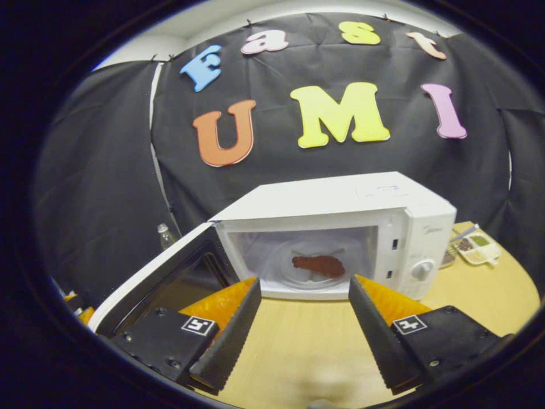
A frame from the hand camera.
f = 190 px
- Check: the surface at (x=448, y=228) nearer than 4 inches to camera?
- no
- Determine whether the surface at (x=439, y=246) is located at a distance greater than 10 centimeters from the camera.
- yes
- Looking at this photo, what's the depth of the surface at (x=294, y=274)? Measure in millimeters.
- roughly 416 millimeters
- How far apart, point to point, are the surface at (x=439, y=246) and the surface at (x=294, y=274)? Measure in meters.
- roughly 0.33 meters
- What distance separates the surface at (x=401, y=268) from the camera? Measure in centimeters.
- roughly 22 centimeters
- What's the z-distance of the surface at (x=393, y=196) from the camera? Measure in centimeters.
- roughly 26 centimeters
